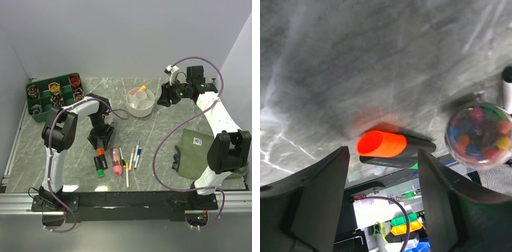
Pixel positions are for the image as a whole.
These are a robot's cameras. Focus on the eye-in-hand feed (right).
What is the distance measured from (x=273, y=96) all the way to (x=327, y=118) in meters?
0.03

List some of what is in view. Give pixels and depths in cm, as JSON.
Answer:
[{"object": "orange-capped marker", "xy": [381, 144], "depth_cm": 14.2}]

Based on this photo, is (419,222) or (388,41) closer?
(388,41)

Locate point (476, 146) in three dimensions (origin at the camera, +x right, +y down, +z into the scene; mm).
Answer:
(59, 13, 132)

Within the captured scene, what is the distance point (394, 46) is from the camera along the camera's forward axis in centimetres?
8.2

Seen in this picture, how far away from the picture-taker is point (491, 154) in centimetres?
12.9

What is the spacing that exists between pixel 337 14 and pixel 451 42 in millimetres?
50

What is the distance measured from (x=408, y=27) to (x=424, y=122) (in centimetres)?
10.0

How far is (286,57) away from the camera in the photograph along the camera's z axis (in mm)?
73

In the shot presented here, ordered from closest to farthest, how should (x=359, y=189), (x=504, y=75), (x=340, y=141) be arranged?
(x=504, y=75) → (x=340, y=141) → (x=359, y=189)

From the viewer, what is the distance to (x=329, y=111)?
0.11m

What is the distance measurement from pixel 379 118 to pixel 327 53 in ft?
0.23

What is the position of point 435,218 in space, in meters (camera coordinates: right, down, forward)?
(0.021, 0.040, 0.088)

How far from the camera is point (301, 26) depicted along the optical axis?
0.209 ft

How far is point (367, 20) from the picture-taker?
68 mm

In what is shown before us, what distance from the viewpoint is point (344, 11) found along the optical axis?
63mm

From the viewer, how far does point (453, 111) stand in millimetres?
162

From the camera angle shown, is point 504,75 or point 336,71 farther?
point 504,75
